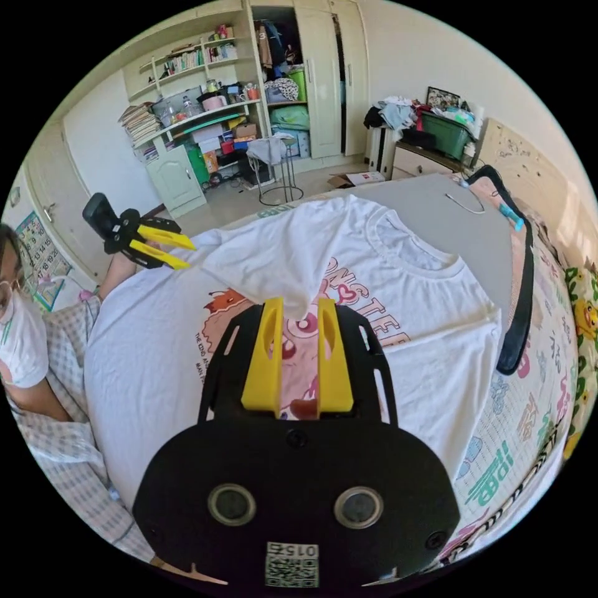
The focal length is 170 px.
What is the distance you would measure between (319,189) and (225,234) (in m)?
1.553

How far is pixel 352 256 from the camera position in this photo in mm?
274

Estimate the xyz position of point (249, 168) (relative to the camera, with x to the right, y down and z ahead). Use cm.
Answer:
(-57.2, -150.7, 158.6)

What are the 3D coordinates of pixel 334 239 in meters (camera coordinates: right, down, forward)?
(0.062, -0.113, 0.298)

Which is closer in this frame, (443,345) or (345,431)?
(345,431)

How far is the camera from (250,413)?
0.057 meters

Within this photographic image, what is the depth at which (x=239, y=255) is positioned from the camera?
0.291 meters

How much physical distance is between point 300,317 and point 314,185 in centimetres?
178.7

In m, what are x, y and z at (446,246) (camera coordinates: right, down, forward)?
(0.316, -0.119, 0.286)

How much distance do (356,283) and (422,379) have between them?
6.21 inches

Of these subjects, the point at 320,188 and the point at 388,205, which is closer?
the point at 388,205

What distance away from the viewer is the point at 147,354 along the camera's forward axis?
201 millimetres

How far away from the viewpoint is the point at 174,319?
0.230m

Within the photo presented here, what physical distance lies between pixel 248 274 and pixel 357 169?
237.5 cm

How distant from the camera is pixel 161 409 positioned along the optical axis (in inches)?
6.36

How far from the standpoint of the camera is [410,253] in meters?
0.271

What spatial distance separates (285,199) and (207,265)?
132.9 centimetres

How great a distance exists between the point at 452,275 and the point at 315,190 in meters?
1.625

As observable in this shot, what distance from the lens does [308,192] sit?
1472 millimetres

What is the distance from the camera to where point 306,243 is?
0.972 ft

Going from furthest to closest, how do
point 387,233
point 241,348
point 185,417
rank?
point 387,233 → point 185,417 → point 241,348

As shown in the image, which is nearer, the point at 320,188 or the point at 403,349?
the point at 403,349

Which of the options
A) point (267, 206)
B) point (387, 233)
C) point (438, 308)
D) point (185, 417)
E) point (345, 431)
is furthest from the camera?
point (267, 206)
